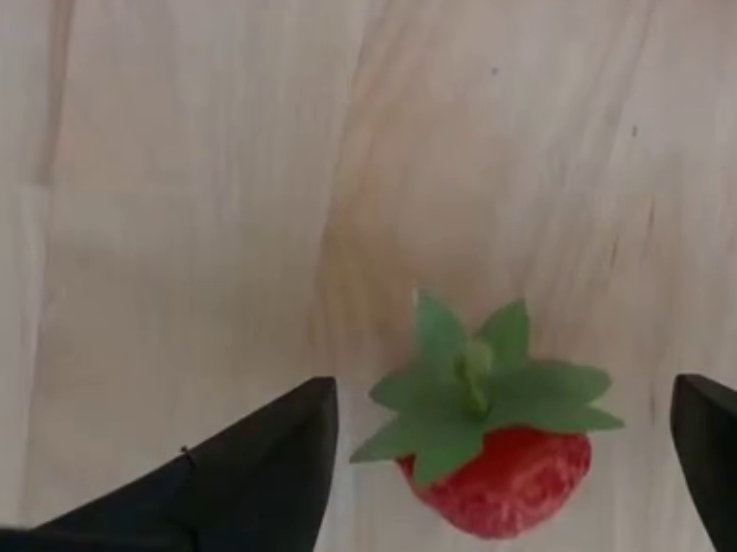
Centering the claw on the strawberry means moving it 0.3 centimetres to the left and 0.1 centimetres down.
